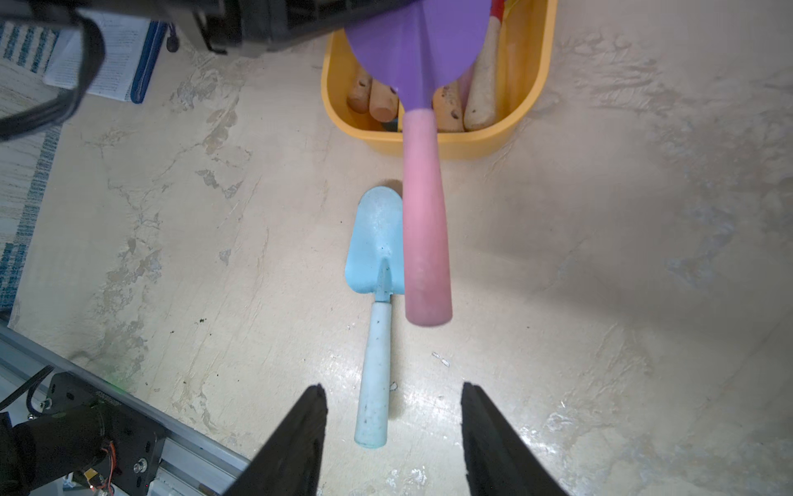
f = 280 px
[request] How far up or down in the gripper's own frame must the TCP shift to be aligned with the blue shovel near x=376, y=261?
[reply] 4.1 cm down
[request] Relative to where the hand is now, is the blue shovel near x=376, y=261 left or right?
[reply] left
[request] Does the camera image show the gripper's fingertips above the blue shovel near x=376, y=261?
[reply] no
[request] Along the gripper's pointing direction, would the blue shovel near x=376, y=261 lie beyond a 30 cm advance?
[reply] no
